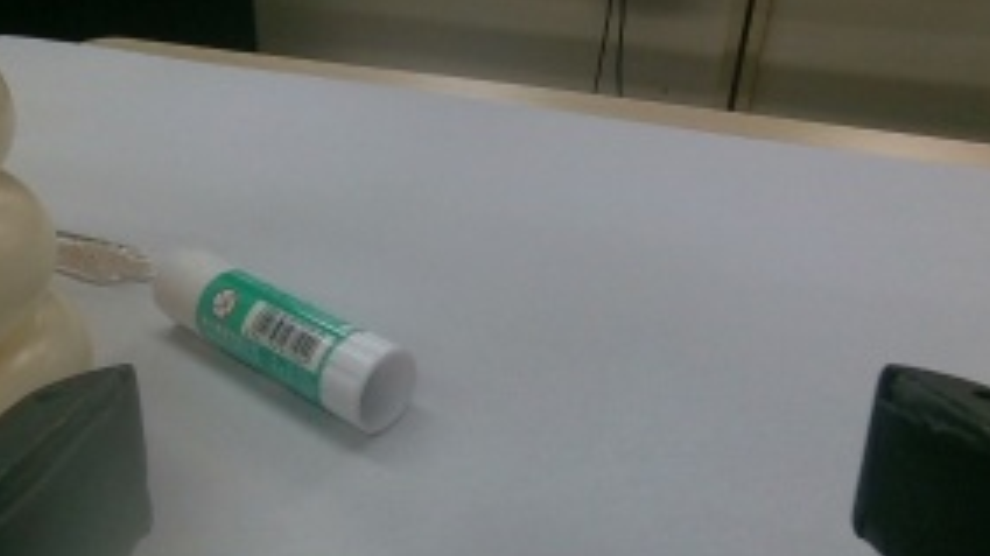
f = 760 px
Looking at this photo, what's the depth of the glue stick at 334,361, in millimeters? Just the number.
204
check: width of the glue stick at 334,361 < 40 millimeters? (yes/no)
yes
